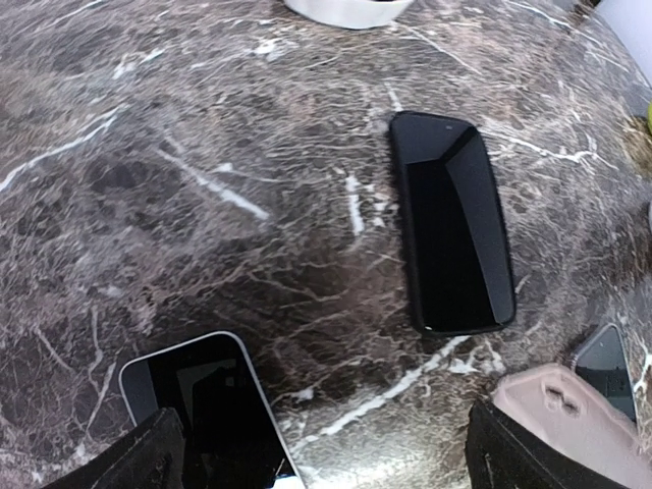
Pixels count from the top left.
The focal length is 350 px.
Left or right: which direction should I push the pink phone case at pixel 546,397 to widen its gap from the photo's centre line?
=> Right
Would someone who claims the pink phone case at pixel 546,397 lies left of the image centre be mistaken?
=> Yes
